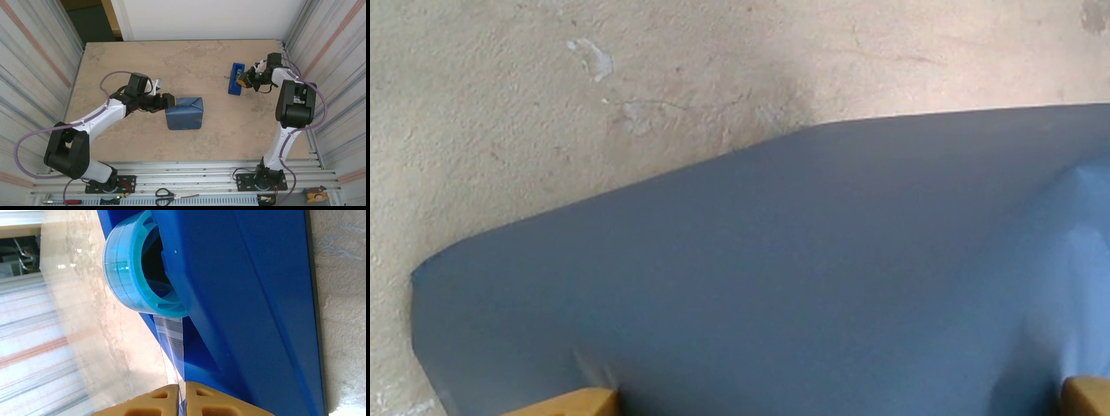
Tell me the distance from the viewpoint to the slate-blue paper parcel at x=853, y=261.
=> Roughly 10.2cm.
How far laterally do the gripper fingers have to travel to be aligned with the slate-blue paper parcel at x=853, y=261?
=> 0.3cm right.
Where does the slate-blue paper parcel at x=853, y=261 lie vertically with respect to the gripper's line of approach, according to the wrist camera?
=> 1.5cm up.
